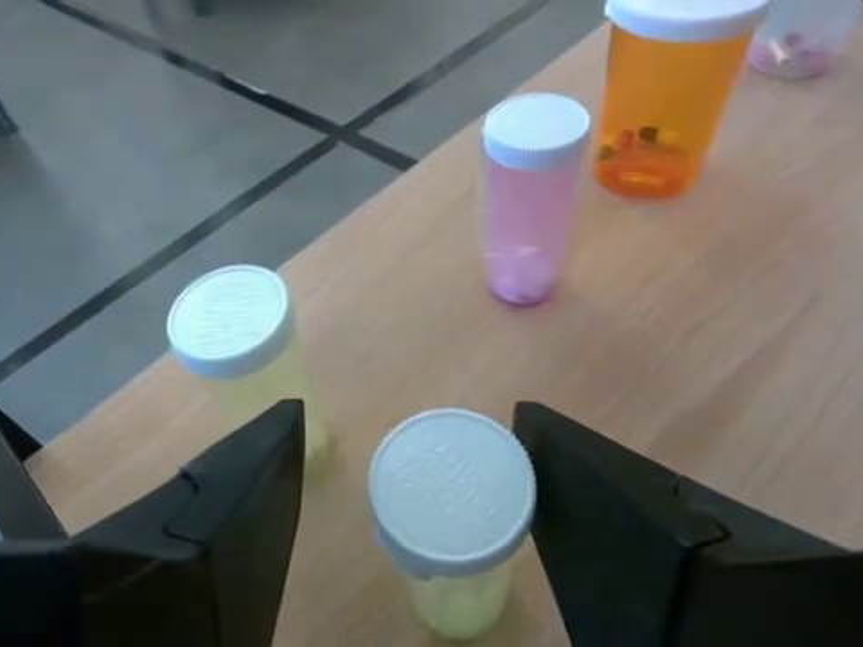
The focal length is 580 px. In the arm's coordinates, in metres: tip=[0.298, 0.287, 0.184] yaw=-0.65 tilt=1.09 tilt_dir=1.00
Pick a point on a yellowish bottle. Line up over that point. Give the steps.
Yellowish bottle: pixel (452, 518)
Going straight down, the gripper lands at: (438, 534)
Gap right in the image ≈ 0.004 m
Gap up in the image ≈ -0.025 m, after correcting for the viewing angle (in raw pixels, the point is above the landing spot)
Image right, in the arm's axes = (cos(yaw), sin(yaw)) = (cos(-0.65), sin(-0.65)) = (0.796, -0.605)
Image up, in the arm's axes = (-sin(yaw), cos(yaw)) = (0.605, 0.796)
Move = gap right × image right + gap up × image up = 0.004 × (0.796, -0.605) + (-0.025) × (0.605, 0.796) = (-0.012, -0.022) m
Goal = tip + move = (0.298, 0.287) + (-0.012, -0.022) = (0.286, 0.265) m
Length of the move = √((-0.012)² + (-0.022)²) = 0.025 m
Lined up before moving (within 0.02 m)? 0.025 ≥ 0.02, so no
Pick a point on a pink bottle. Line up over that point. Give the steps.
Pink bottle: pixel (531, 194)
Going straight down, the gripper lands at: (438, 534)
Gap right in the image ≈ 0.034 m
Gap up in the image ≈ 0.072 m
Image right, in the arm's axes = (cos(yaw), sin(yaw)) = (cos(-0.65), sin(-0.65)) = (0.796, -0.605)
Image up, in the arm's axes = (-sin(yaw), cos(yaw)) = (0.605, 0.796)
Move = gap right × image right + gap up × image up = 0.034 × (0.796, -0.605) + 0.072 × (0.605, 0.796) = (0.071, 0.037) m
Goal = tip + move = (0.298, 0.287) + (0.071, 0.037) = (0.369, 0.324) m
Length of the move = √(0.071² + 0.037²) = 0.080 m
Lined up before moving (within 0.02 m)? 0.080 ≥ 0.02, so no
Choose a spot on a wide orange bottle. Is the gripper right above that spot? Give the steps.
Wide orange bottle: pixel (671, 85)
Going straight down, the gripper lands at: (438, 534)
Gap right in the image ≈ 0.086 m
Gap up in the image ≈ 0.120 m
Image right, in the arm's axes = (cos(yaw), sin(yaw)) = (cos(-0.65), sin(-0.65)) = (0.796, -0.605)
Image up, in the arm's axes = (-sin(yaw), cos(yaw)) = (0.605, 0.796)
Move = gap right × image right + gap up × image up = 0.086 × (0.796, -0.605) + 0.120 × (0.605, 0.796) = (0.141, 0.043) m
Goal = tip + move = (0.298, 0.287) + (0.141, 0.043) = (0.439, 0.330) m
Length of the move = √(0.141² + 0.043²) = 0.147 m
Lined up (within 0.02 m)? 0.147 ≥ 0.02, so no
